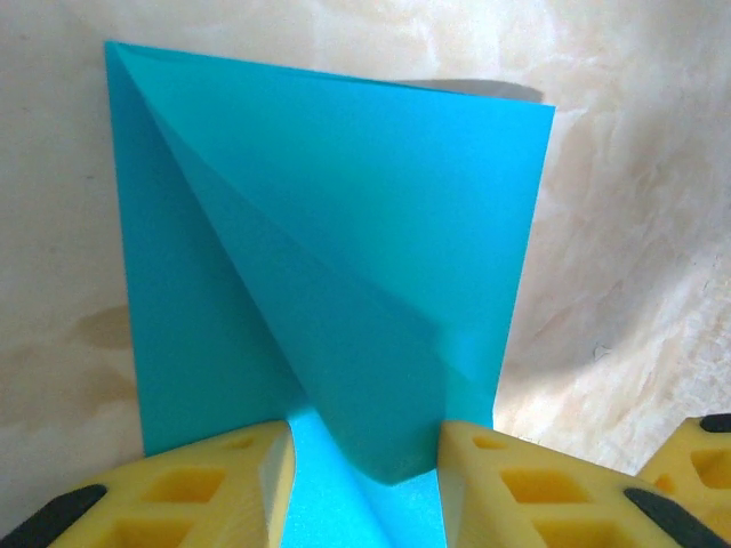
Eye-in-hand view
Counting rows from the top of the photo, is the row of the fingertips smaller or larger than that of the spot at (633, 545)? smaller
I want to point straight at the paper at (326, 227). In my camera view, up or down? up
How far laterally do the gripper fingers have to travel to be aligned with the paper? 0.007 m to the left
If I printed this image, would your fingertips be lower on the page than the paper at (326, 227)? yes
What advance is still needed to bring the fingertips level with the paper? 0.009 m
